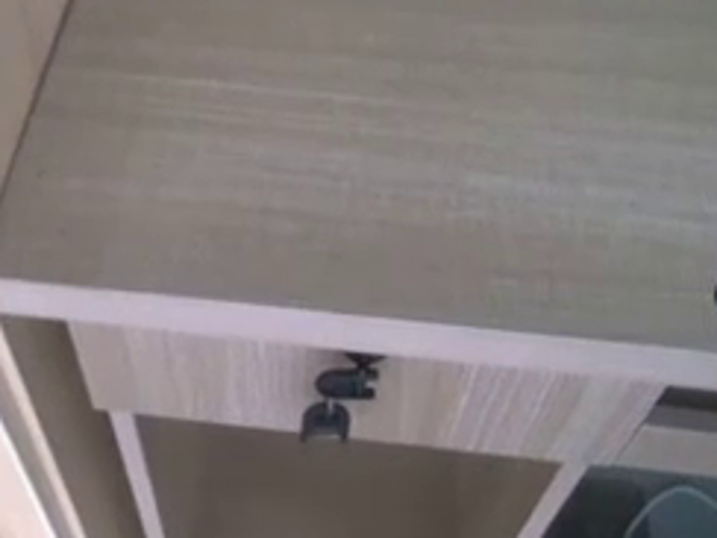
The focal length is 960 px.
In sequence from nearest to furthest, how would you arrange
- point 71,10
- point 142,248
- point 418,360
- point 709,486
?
point 142,248 → point 418,360 → point 71,10 → point 709,486

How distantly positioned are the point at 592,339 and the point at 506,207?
0.075 m

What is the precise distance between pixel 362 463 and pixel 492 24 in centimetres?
58.1

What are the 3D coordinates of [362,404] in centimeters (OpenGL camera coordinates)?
(0.0, -6.8, -48.9)

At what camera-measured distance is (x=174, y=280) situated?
0.409m

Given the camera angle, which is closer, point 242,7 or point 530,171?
point 530,171

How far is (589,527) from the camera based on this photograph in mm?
1115

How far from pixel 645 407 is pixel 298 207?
196 millimetres

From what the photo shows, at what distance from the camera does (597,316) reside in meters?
0.423

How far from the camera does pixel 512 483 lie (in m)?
0.717

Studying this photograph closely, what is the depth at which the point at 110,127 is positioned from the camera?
1.501 feet

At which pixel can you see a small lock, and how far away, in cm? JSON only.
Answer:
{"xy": [339, 398], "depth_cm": 45.0}

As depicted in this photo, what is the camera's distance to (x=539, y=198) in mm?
459

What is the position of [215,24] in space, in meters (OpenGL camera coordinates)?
(-0.076, 0.125, -0.508)

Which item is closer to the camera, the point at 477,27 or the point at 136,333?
the point at 136,333

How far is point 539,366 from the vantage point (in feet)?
1.395

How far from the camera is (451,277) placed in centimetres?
42.7

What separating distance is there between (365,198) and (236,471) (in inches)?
23.39
